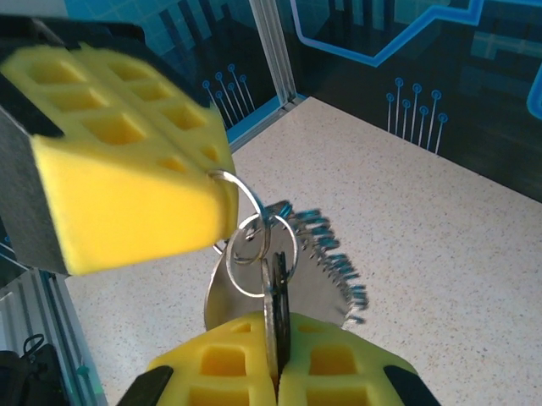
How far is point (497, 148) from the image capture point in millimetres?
520

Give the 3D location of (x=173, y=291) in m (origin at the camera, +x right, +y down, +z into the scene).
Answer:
(-0.177, 0.152, 0.593)

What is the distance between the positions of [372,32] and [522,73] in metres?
0.25

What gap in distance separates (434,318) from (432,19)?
0.42 meters

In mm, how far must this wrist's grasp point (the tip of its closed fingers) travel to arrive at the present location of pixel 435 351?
430

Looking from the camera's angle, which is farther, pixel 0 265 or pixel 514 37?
pixel 0 265

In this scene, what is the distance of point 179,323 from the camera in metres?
0.55

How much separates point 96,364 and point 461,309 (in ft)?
1.88

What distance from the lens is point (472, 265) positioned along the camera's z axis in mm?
487

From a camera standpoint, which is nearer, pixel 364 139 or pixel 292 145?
pixel 364 139

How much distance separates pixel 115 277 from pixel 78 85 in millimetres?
647

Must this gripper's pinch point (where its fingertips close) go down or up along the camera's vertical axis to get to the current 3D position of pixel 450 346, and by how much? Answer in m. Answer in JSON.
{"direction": "down", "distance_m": 0.149}

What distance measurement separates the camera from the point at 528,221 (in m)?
0.51

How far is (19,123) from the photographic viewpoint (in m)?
0.06

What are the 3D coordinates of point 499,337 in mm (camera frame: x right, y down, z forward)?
(293, 169, 424)

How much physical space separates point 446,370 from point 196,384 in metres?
0.46

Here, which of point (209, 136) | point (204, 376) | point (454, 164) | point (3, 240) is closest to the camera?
point (204, 376)

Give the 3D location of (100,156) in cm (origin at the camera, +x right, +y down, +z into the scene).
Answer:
(-3.3, -1.0, 6.4)

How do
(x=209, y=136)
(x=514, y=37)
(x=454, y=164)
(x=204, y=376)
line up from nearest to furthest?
(x=204, y=376) → (x=209, y=136) → (x=514, y=37) → (x=454, y=164)

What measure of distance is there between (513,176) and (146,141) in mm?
616

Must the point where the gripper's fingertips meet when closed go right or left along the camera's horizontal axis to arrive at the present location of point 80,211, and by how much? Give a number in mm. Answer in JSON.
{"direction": "left", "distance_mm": 41}

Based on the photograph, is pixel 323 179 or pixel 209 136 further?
pixel 323 179

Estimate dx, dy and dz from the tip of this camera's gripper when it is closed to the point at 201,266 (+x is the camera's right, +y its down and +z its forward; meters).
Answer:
(-0.130, 0.076, 0.516)

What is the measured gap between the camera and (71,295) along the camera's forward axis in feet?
2.12

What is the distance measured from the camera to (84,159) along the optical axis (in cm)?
6.3

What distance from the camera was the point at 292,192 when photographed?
66.2 cm

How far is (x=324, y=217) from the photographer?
1.969ft
